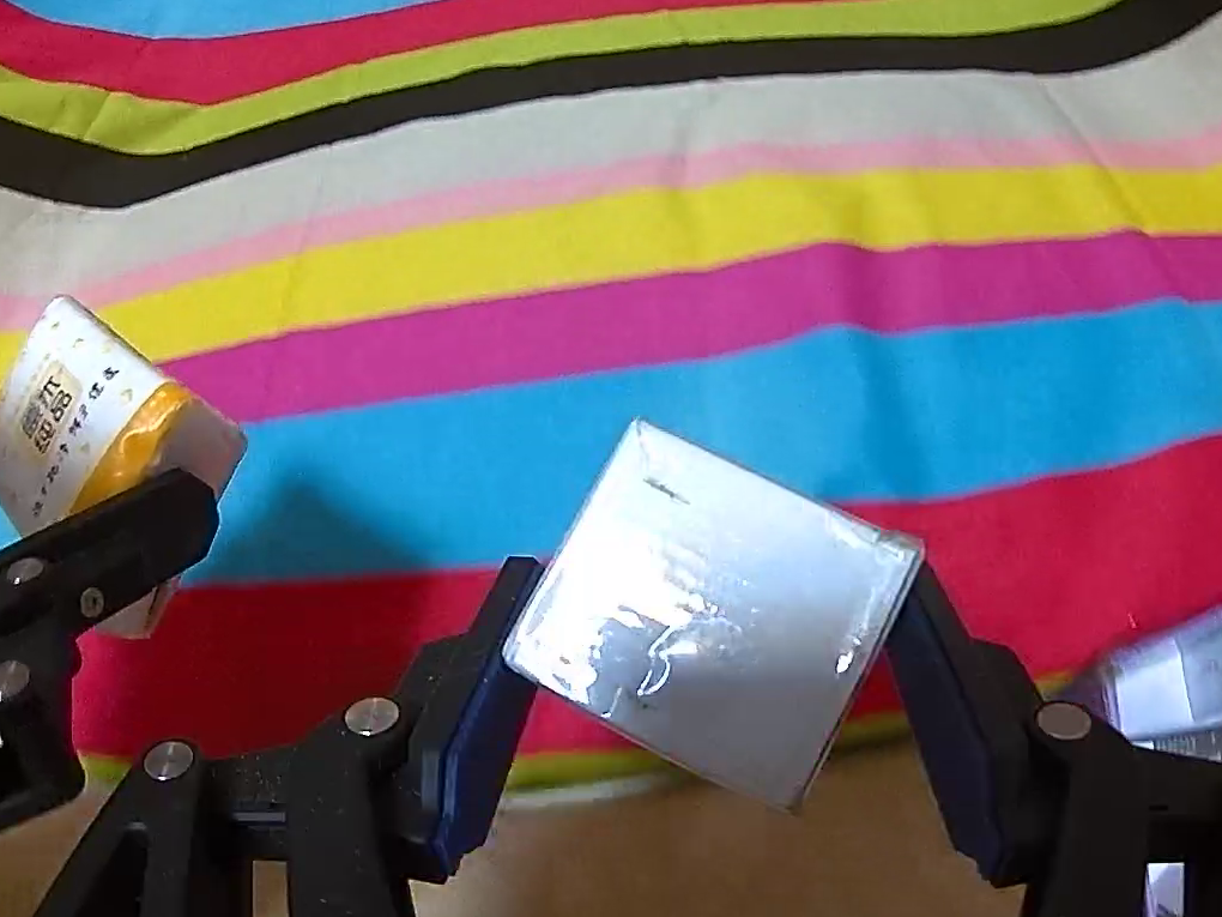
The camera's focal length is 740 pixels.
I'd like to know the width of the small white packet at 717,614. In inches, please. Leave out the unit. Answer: 1.7
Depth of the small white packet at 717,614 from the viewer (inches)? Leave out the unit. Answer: 3.6
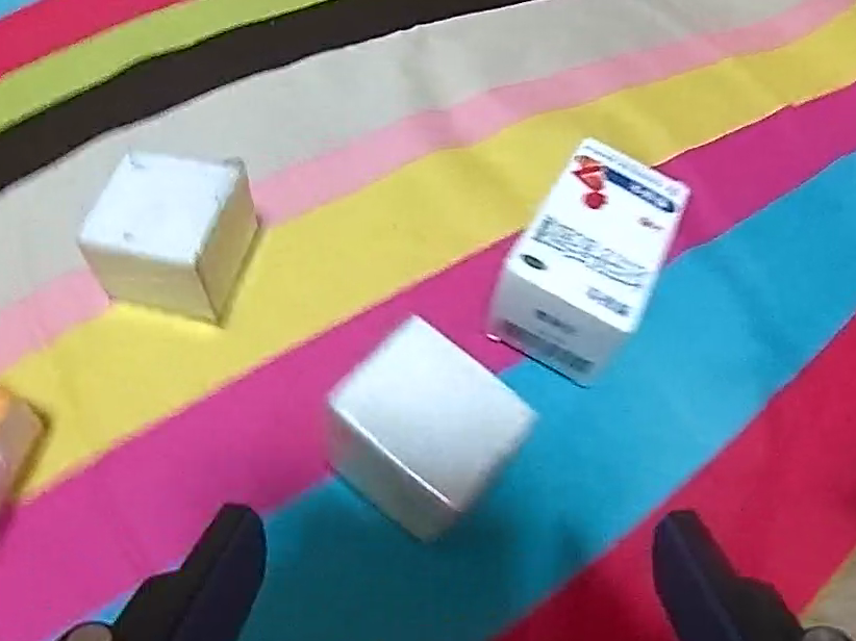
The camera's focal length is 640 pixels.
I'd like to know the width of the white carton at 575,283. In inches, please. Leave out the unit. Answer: 1.6
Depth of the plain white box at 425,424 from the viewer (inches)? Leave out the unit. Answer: 5.8
